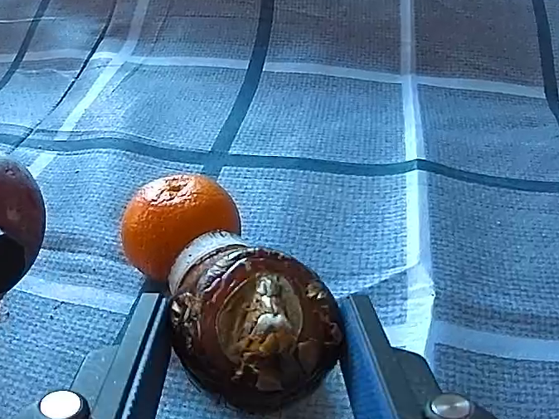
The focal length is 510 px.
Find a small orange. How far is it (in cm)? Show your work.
Location: (172, 208)
Edges: (124, 252), (223, 188)
Size in pixels = sqrt((223 - 124)**2 + (252 - 188)**2) = 118 px
Actual size ~ 4.6 cm
Depth = focal length * actual size / size in pixels = 510 * 4.6 / 118 = 19.9 cm
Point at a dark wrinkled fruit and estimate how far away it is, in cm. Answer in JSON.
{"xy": [255, 324], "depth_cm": 10.4}
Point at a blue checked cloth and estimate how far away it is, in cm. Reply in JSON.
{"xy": [412, 130], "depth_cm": 27.3}
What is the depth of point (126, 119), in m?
0.302
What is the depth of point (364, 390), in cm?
8.9
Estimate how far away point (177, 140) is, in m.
0.286
